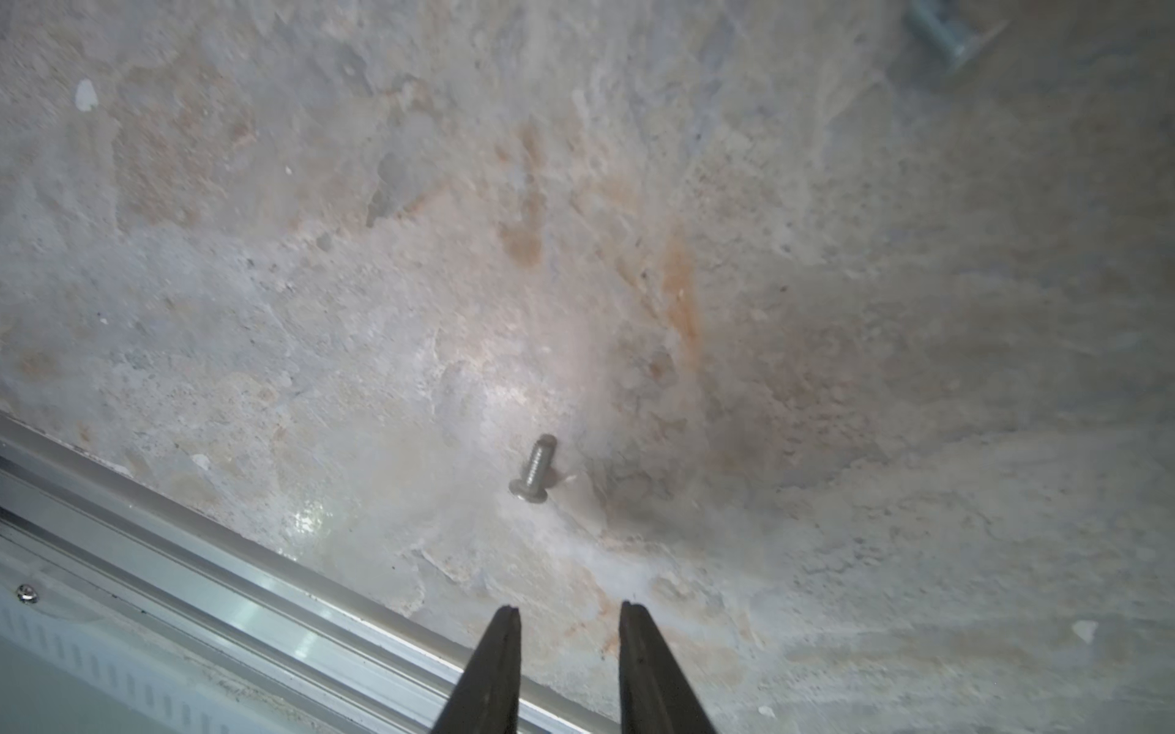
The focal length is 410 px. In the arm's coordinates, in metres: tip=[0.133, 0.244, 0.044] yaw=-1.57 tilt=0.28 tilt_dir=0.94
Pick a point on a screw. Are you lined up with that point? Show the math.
Screw: at (528, 487)
Going straight down, the gripper lands at: (598, 529)
Error right in the picture ≈ -0.022 m
Error up in the picture ≈ 0.011 m
Picture right, in the arm's axes = (cos(yaw), sin(yaw)) = (cos(-1.57), sin(-1.57)) = (0.001, -1.000)
Picture up, in the arm's axes = (-sin(yaw), cos(yaw)) = (1.000, 0.001)
Move = error right × picture right + error up × picture up = -0.022 × (0.001, -1.000) + 0.011 × (1.000, 0.001) = (0.011, 0.022) m
Goal = tip + move = (0.133, 0.244) + (0.011, 0.022) = (0.144, 0.266) m
Length of the move = √(0.011² + 0.022²) = 0.025 m
Lined up (within 0.02 m)? 0.025 ≥ 0.02, so no
